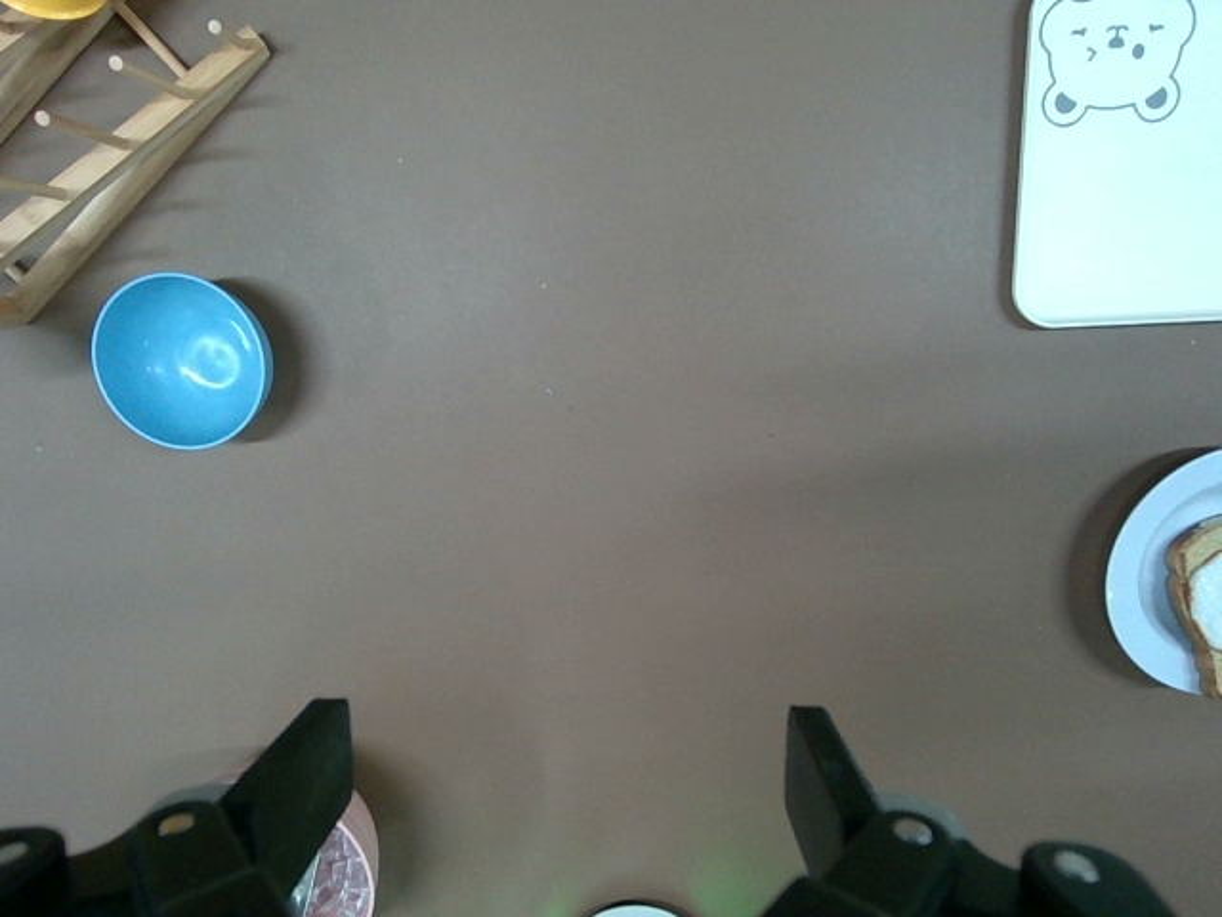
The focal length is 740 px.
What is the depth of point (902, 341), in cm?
61.1
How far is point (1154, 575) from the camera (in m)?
0.619
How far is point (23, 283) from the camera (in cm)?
56.6
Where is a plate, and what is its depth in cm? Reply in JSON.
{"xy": [1186, 497], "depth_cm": 60.4}
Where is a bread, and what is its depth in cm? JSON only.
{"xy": [1194, 554], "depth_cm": 59.7}
